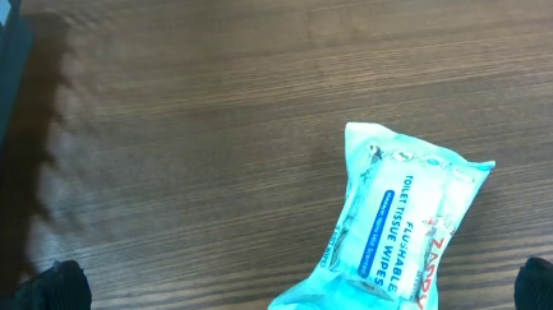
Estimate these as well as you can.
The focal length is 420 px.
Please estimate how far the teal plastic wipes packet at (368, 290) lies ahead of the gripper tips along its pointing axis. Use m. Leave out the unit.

0.06

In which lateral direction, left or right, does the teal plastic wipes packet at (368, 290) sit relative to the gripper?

right

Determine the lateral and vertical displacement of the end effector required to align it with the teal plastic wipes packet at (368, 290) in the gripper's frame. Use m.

right: 0.03 and down: 0.06

